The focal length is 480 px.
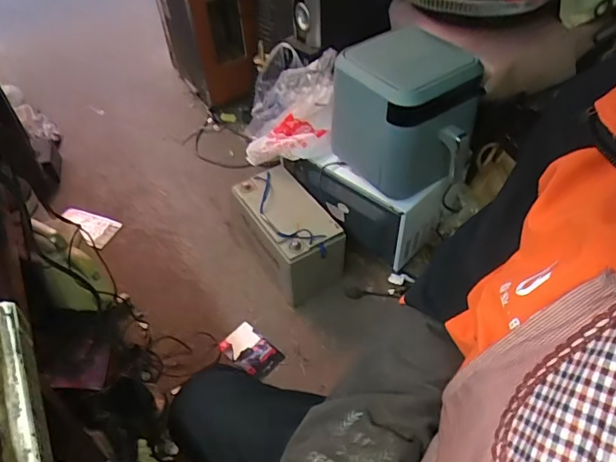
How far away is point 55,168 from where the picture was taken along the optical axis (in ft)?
5.804

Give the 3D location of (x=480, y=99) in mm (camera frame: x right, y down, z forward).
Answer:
(437, -334, 1246)

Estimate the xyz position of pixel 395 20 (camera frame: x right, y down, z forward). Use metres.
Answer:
(0.302, -0.729, 1.684)

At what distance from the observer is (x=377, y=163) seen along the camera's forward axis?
3.956ft

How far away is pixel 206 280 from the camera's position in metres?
1.431

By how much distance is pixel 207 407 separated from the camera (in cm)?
62.4

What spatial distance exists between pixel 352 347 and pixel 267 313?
0.833ft

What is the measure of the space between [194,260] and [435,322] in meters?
1.193

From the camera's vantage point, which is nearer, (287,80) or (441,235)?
(441,235)

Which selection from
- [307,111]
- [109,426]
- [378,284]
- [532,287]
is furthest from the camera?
[307,111]

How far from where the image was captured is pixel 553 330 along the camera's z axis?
236mm

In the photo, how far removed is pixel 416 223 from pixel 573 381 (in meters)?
1.145

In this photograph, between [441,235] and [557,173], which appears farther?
[441,235]

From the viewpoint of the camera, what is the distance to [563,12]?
134.0cm

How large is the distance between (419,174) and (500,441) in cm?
105.4

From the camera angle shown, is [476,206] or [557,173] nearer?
[557,173]

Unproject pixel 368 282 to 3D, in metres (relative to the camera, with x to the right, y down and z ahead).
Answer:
(0.178, 0.153, 1.447)

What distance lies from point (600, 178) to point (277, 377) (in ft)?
3.666

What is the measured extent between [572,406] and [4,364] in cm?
43.1

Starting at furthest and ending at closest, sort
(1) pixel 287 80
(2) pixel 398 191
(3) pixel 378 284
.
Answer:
1. (1) pixel 287 80
2. (3) pixel 378 284
3. (2) pixel 398 191

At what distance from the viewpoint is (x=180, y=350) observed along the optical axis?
1.275 meters

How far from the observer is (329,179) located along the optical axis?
1404 mm

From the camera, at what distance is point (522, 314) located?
0.255 m
